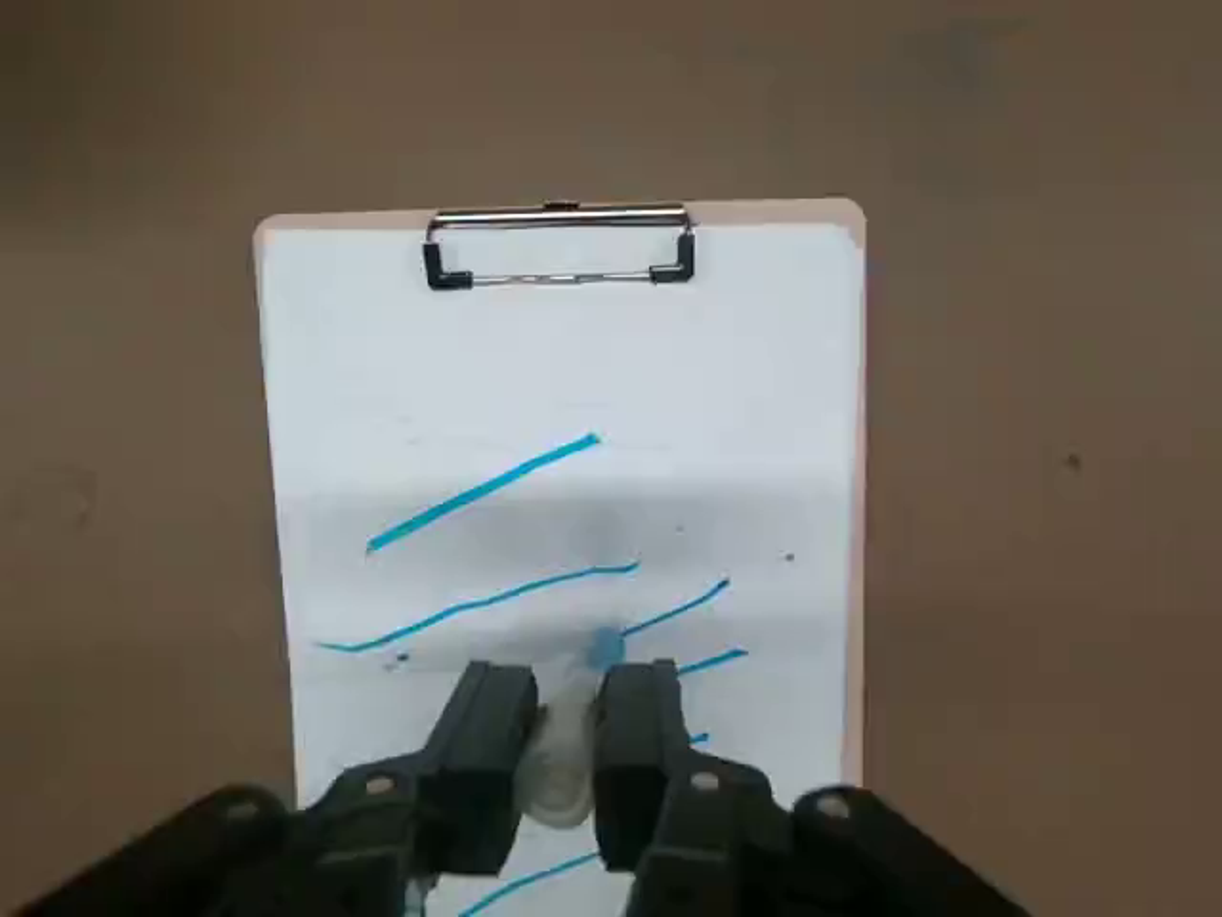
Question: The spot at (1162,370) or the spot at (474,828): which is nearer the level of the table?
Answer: the spot at (1162,370)

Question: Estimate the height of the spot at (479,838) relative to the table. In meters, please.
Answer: 0.176 m

